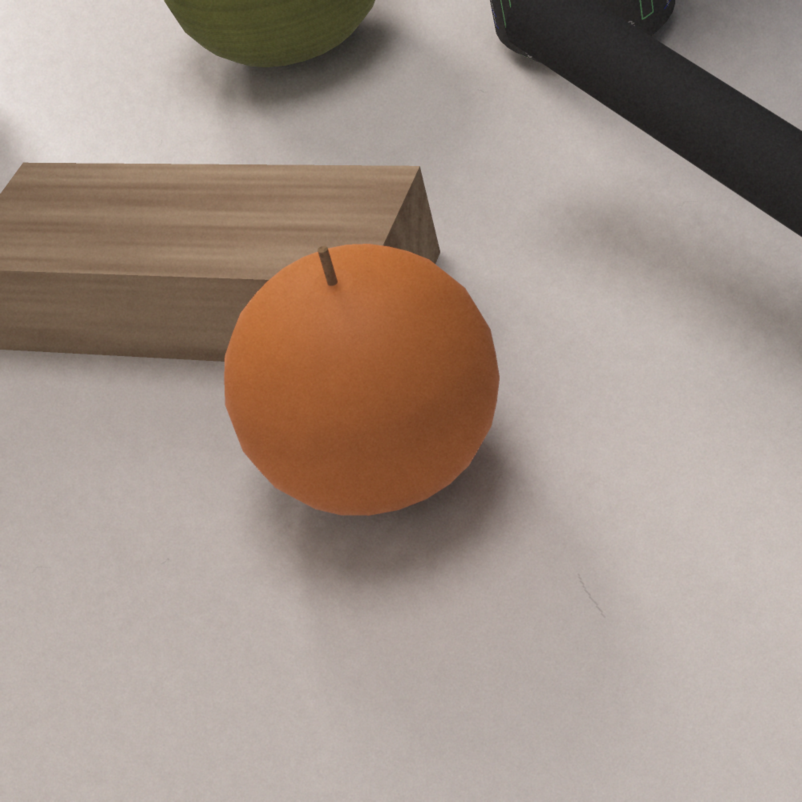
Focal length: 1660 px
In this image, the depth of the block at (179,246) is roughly 47 cm.
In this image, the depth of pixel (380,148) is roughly 55 cm.
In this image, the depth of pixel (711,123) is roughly 42 cm.
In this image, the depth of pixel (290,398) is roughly 39 cm.
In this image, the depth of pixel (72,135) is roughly 59 cm.
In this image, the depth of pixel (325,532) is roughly 42 cm.
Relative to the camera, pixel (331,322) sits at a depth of 39 cm.
